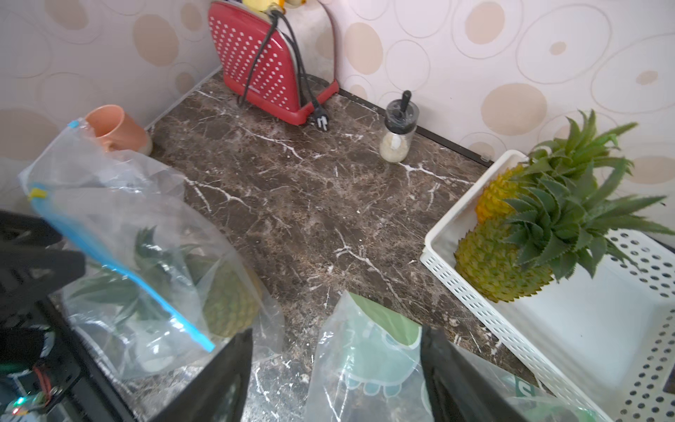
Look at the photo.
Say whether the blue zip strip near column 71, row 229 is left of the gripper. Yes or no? Yes.
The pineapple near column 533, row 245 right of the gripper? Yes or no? Yes.
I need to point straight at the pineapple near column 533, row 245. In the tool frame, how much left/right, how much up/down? 21.9 cm to the right, then 6.4 cm down.
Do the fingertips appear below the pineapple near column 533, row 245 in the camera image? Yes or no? Yes.
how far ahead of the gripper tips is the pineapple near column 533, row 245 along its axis Approx. 16.0 cm.
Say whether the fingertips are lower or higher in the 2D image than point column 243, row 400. Higher.
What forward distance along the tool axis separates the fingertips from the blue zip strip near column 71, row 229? Approx. 10.7 cm.
